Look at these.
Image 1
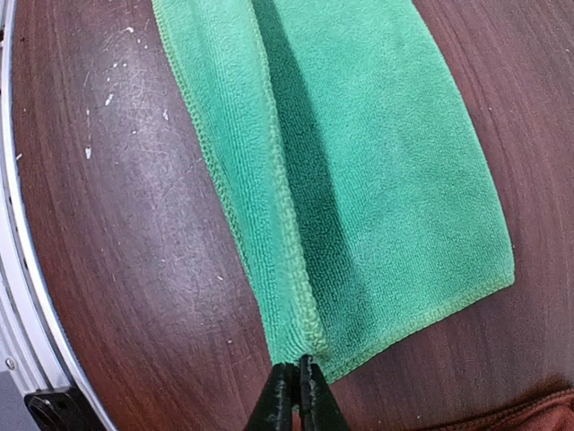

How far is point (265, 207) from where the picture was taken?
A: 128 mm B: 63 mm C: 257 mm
A
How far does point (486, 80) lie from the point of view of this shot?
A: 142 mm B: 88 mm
A
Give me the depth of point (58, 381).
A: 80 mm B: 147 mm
B
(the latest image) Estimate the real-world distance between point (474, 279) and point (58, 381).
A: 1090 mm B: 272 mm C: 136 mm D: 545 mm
B
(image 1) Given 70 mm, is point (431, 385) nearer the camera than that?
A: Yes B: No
B
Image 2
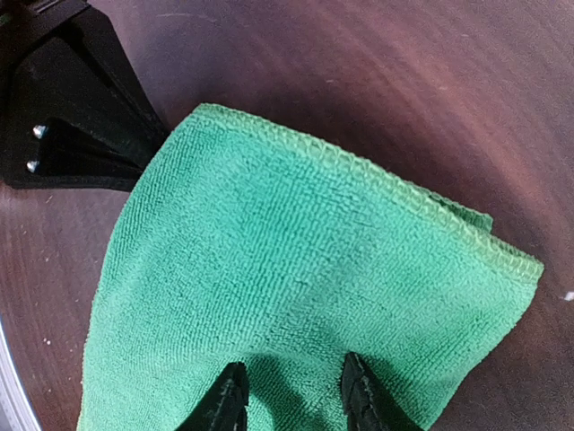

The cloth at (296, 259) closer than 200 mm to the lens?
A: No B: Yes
B
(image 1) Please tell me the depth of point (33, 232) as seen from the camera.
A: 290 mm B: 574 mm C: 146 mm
C
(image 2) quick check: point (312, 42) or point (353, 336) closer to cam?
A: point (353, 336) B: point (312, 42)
A
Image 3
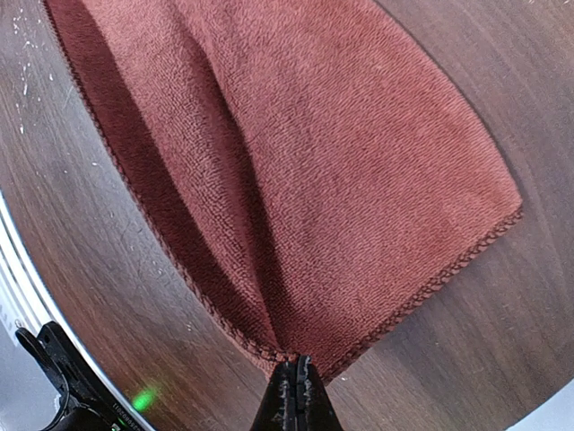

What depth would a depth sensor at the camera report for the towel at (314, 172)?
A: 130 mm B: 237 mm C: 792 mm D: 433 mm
A
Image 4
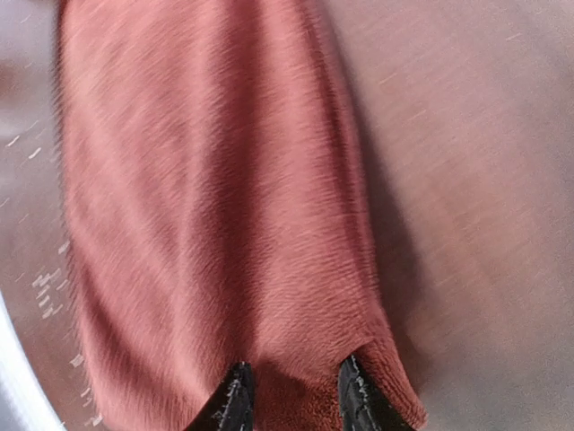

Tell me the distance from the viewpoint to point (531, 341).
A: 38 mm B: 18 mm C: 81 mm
C
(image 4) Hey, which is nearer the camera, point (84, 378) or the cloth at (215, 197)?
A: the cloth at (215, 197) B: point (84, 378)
A
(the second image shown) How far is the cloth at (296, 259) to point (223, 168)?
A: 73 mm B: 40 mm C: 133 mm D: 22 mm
B
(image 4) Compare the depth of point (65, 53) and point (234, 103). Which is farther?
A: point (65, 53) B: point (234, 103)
A
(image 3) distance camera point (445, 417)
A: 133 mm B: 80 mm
A
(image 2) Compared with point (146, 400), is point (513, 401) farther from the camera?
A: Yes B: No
B
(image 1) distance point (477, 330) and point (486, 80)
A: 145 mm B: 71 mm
A
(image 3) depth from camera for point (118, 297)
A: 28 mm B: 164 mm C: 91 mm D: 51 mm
B
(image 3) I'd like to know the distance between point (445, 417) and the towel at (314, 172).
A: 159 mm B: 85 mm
A
